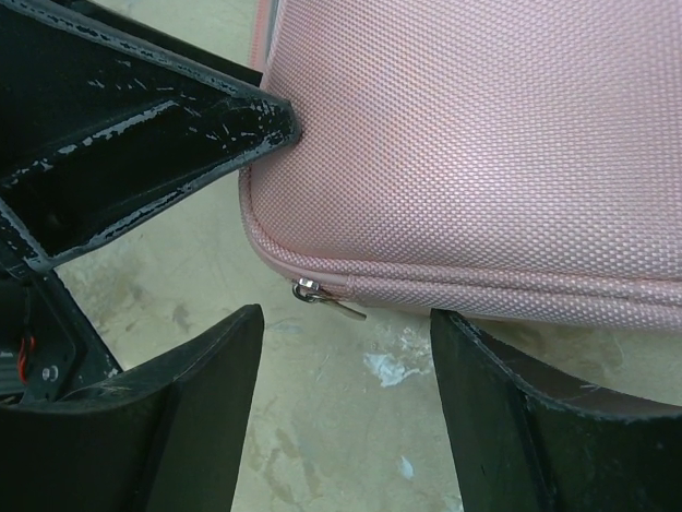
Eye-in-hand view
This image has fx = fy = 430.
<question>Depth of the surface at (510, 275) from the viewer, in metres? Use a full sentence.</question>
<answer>The surface at (510, 275) lies at roughly 0.107m from the camera.</answer>
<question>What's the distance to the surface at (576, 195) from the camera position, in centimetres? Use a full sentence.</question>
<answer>From the lens, the surface at (576, 195) is about 9.8cm away.</answer>
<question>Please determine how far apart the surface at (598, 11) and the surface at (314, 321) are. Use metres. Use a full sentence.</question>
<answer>A straight line from the surface at (598, 11) to the surface at (314, 321) would be 0.186m long.</answer>
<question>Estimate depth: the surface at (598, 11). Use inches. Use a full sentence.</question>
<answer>The z-distance from the camera to the surface at (598, 11) is 4.1in.</answer>
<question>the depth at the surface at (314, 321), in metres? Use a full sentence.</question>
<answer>From the lens, the surface at (314, 321) is about 0.243m away.</answer>
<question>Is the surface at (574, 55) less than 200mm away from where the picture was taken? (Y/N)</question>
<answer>Y</answer>
